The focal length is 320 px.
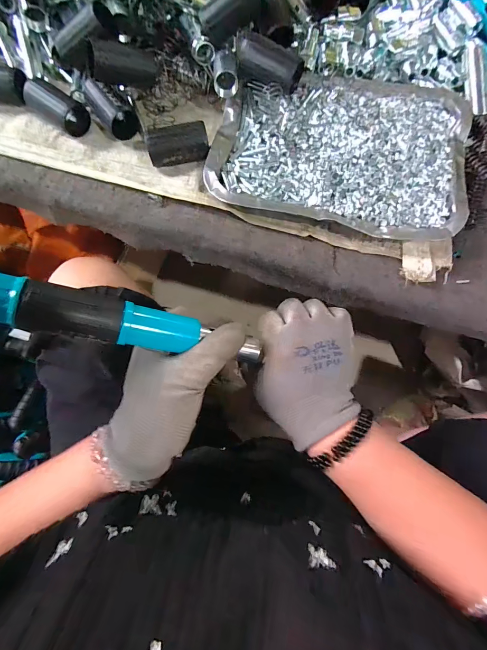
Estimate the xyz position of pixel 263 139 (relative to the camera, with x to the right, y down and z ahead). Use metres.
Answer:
(0.021, -0.196, 0.342)

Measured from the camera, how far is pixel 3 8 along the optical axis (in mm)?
364

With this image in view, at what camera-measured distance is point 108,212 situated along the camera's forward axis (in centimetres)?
33.3

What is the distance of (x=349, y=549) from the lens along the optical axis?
213mm

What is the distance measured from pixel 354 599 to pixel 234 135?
0.397 m

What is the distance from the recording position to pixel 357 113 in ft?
1.116

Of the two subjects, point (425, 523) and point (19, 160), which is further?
point (19, 160)

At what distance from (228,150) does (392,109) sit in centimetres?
17.3

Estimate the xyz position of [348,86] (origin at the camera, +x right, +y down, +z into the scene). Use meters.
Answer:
(0.115, -0.259, 0.354)

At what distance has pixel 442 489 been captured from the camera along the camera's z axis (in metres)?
0.272

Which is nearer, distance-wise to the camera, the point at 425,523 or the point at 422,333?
the point at 425,523

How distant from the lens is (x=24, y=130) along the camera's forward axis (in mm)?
355

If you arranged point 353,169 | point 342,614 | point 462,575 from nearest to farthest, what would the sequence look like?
point 342,614, point 462,575, point 353,169

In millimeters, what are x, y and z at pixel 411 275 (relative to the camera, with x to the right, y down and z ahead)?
(161, -47, 311)

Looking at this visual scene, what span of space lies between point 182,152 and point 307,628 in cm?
38.7

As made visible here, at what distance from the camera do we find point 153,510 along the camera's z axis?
24.8 cm

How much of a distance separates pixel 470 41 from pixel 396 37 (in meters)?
0.086

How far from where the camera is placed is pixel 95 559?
0.187 metres

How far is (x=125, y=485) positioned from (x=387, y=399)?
31.28 inches

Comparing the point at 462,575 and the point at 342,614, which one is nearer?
the point at 342,614

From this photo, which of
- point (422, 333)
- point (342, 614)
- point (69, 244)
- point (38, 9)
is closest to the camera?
point (342, 614)

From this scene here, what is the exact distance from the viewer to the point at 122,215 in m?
0.338

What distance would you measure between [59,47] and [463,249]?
460mm
